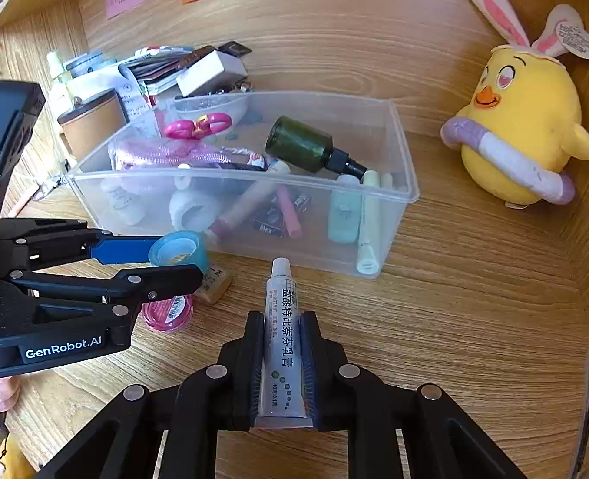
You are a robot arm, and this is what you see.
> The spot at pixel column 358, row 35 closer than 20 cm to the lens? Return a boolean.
false
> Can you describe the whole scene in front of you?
Two black robot grippers are working over a wood-grain table, one around a white tube with dark printed characters and the other at the left by some small rolls. Behind them is a clear plastic bin holding assorted items, including a dark green bottle and something with pink handles. A yellow plush toy with bunny ears sits at the back right, and more clutter is gathered at the back left.
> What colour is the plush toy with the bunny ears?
The plush toy is yellow.
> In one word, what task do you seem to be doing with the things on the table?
Tidying
